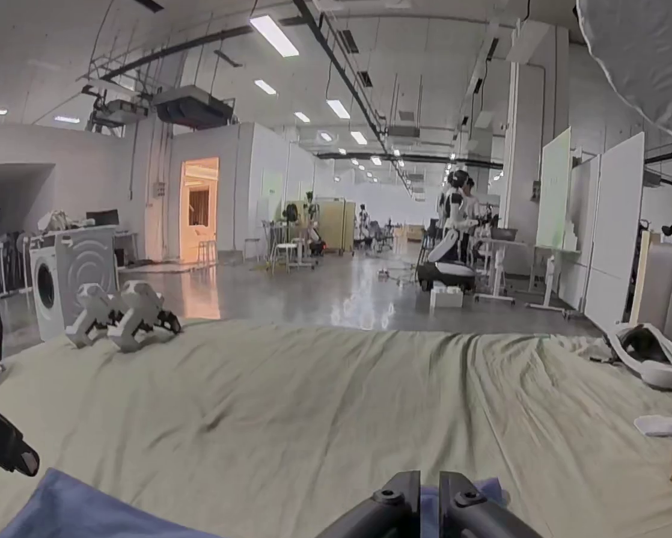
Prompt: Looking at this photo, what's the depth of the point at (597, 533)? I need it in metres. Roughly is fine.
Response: 0.2

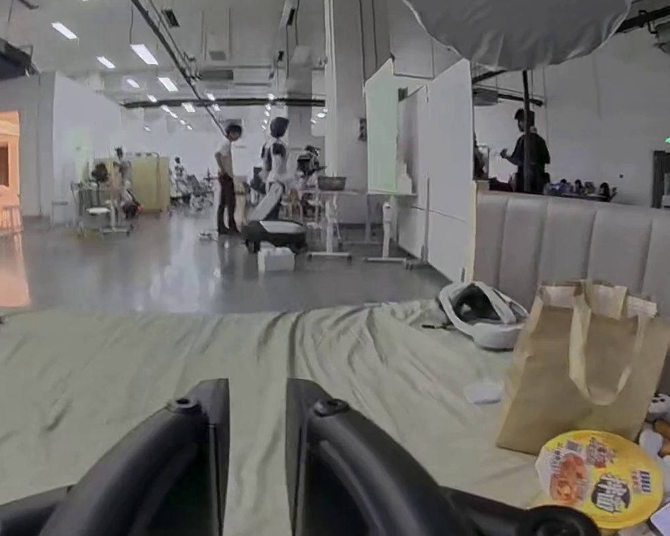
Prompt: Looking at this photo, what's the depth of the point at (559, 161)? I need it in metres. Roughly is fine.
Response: 7.0

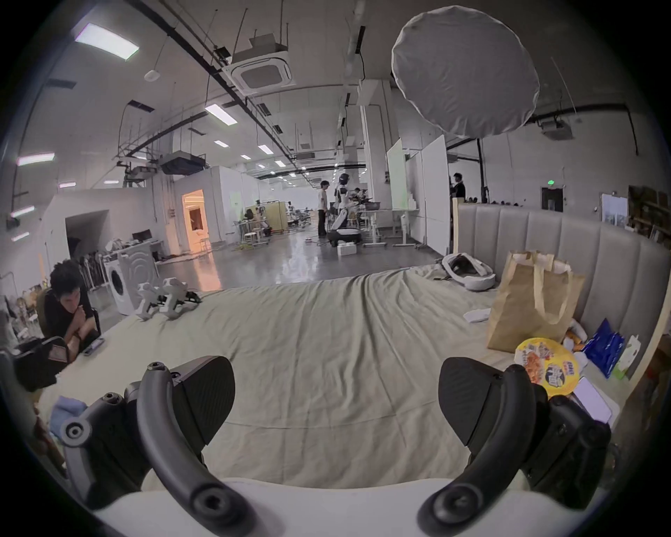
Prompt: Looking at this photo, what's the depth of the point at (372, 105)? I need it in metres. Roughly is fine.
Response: 4.8

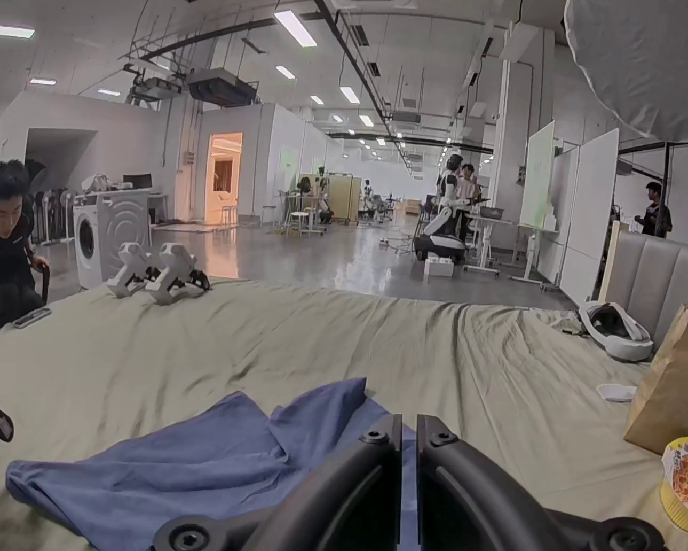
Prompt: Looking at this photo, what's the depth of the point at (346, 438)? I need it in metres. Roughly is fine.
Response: 0.4

